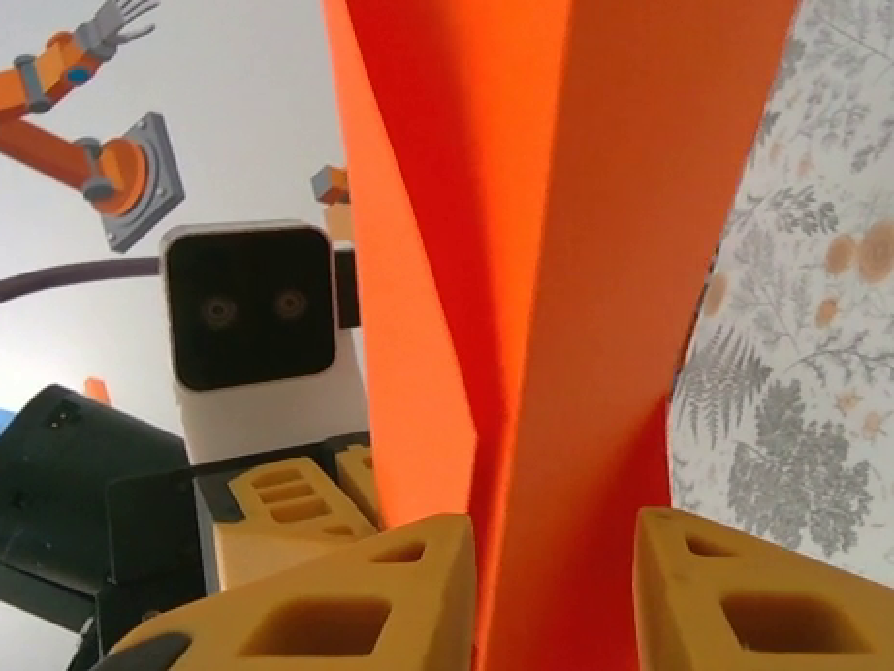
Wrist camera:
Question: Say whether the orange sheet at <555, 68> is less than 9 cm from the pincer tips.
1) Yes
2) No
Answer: 1

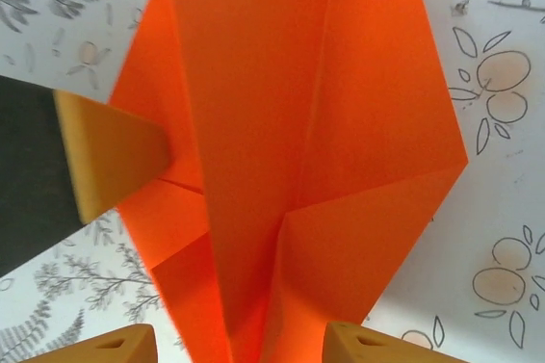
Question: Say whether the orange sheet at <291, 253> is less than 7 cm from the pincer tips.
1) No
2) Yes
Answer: 2

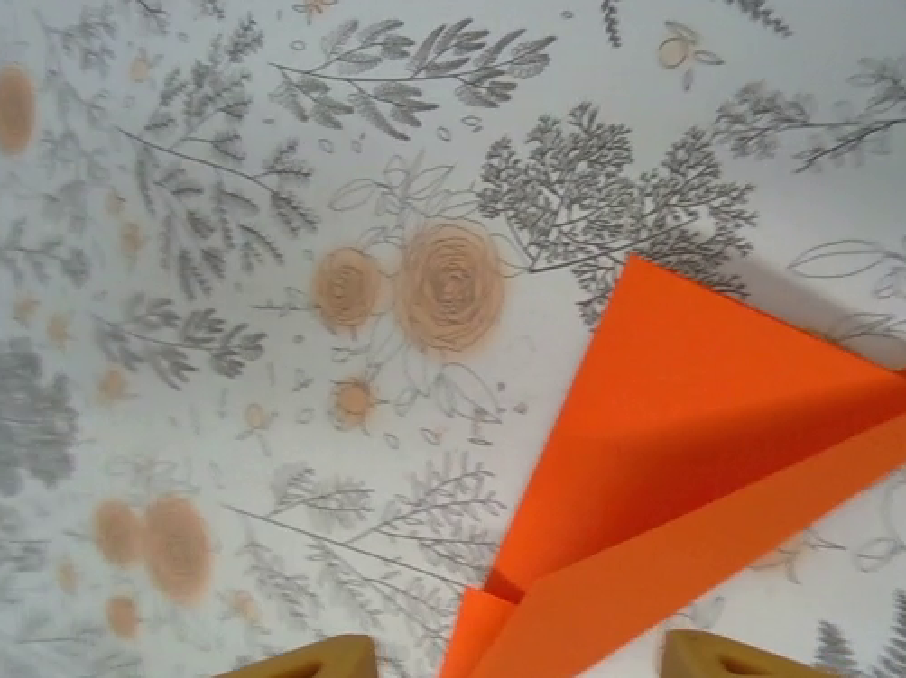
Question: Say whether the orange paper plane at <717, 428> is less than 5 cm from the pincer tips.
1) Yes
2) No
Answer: 2

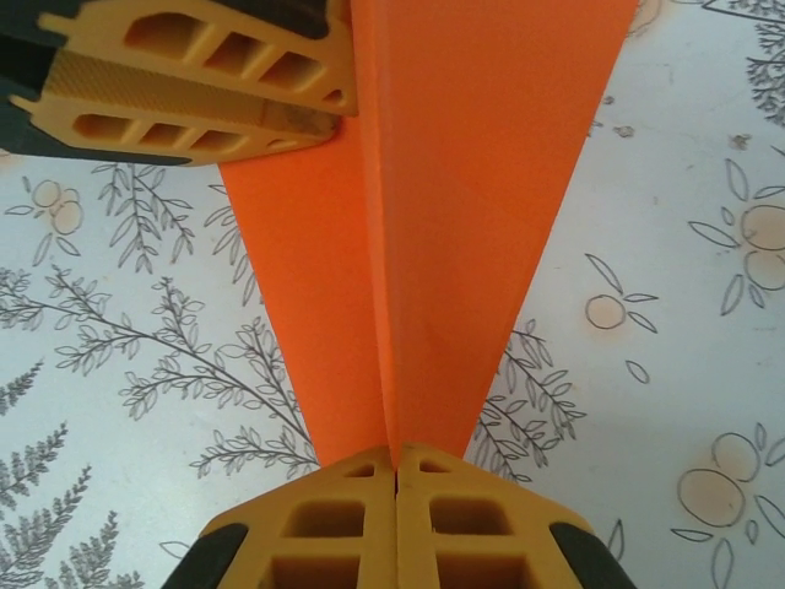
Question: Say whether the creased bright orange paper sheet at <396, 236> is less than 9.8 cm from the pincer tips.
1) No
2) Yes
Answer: 2

